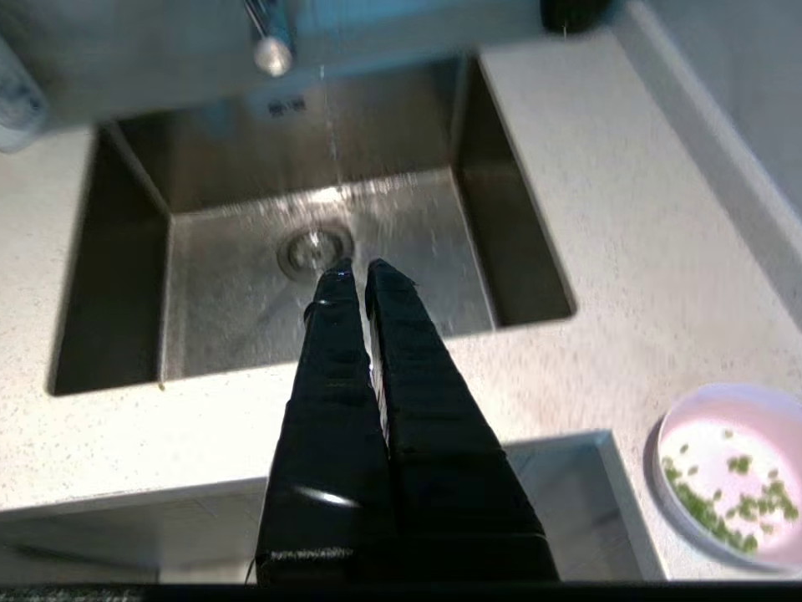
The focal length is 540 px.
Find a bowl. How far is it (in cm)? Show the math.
Position in the image: (749, 476)
Opposite edges: (752, 386), (752, 566)
Apparent size = 566 - 386 = 180 px
Physical size ≈ 11.7 cm
Depth = focal length × physical size / apparent size = 540 × 11.7 / 180 = 35.1 cm
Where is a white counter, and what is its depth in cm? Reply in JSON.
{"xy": [659, 250], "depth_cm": 48.0}
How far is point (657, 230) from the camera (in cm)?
49.1
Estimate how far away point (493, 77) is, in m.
0.620
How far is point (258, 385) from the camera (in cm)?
47.3
